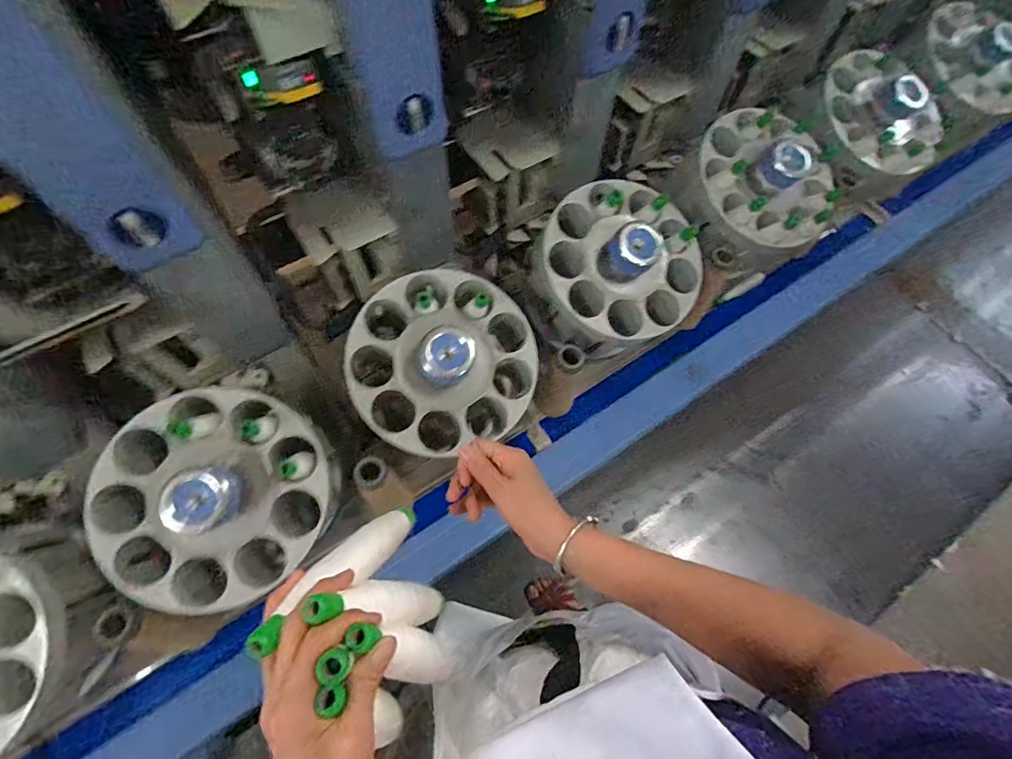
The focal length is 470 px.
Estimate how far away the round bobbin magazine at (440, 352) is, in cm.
60.9
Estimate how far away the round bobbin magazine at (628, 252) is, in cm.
69.0
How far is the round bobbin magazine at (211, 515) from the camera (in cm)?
53.9
